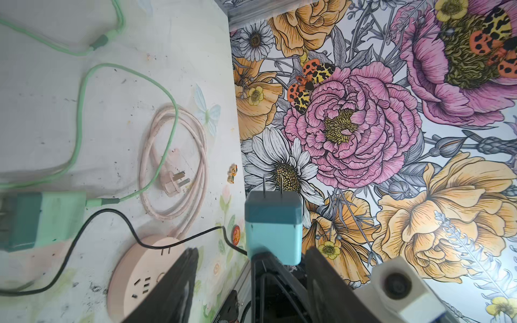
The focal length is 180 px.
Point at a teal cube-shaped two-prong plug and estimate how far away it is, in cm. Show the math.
Position in the image: (273, 209)
Edge pixels: (245, 226), (301, 228)
Apparent span = sqrt((301 - 245)**2 + (228 - 226)**2) = 56 px
Real span ~ 3.9 cm
Depth = focal length * real span / apparent span = 180 * 3.9 / 56 = 12.5 cm
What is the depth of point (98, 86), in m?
0.215
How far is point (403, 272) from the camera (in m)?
0.142
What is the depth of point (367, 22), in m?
0.491
